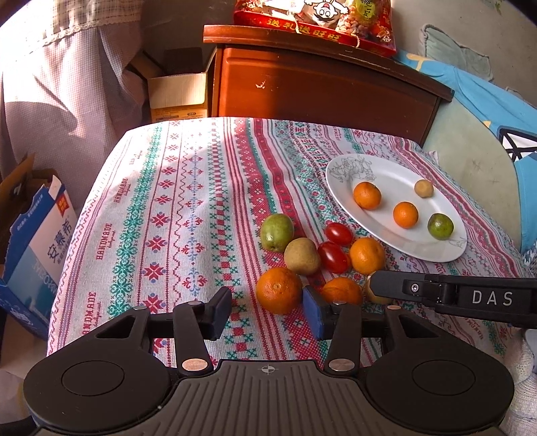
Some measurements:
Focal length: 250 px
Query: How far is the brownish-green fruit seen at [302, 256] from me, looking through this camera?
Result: 7in, roughly.
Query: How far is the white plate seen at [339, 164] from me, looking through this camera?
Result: 12in, roughly.
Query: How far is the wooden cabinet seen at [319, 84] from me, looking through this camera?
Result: 14in, roughly.
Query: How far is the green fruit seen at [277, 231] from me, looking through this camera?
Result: 8in, roughly.
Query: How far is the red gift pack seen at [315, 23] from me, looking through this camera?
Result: 17in, roughly.
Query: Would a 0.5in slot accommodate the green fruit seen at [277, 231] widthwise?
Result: No.
